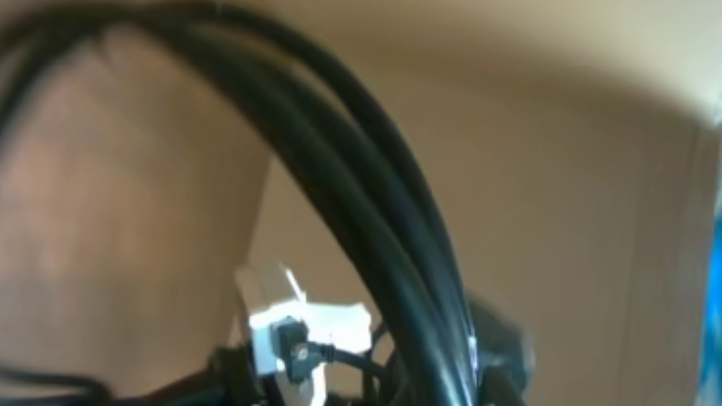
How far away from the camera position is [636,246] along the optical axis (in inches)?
41.27

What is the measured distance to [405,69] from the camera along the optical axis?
1111mm

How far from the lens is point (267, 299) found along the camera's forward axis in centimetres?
31.2

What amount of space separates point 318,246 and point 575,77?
0.51 m

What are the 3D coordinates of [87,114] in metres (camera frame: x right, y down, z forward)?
(-0.222, -0.074, 0.562)

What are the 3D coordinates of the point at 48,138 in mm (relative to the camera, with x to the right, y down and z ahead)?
(-232, -50, 518)

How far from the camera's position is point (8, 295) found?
1.697 ft

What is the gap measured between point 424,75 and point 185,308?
552 millimetres

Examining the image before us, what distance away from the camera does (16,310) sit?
0.53 m

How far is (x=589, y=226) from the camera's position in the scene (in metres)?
1.06

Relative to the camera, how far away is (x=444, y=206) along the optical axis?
109.0cm

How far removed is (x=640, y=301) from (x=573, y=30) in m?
0.51

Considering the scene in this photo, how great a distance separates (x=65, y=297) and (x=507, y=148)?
72.8cm

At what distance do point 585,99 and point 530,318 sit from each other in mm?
387

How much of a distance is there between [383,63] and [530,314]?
0.50 meters

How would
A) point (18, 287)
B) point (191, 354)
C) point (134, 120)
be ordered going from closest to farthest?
1. point (18, 287)
2. point (134, 120)
3. point (191, 354)

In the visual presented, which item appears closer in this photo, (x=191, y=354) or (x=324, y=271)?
(x=191, y=354)

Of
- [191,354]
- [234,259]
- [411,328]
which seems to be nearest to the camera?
[411,328]

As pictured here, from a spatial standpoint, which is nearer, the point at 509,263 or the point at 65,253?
the point at 65,253

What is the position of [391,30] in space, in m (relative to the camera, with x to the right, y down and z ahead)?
(0.047, -0.257, 0.940)

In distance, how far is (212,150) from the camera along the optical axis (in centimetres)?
85.1

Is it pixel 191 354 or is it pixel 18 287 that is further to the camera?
pixel 191 354

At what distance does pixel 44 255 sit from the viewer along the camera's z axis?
0.55 meters
